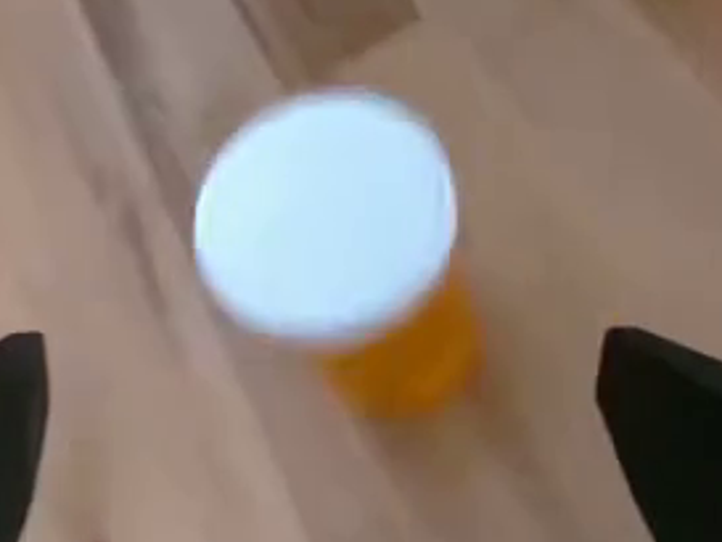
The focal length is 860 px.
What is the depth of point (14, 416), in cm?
9.3
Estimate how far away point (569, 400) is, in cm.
18.0
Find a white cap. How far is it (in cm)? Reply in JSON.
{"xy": [329, 186], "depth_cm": 14.8}
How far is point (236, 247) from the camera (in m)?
0.148
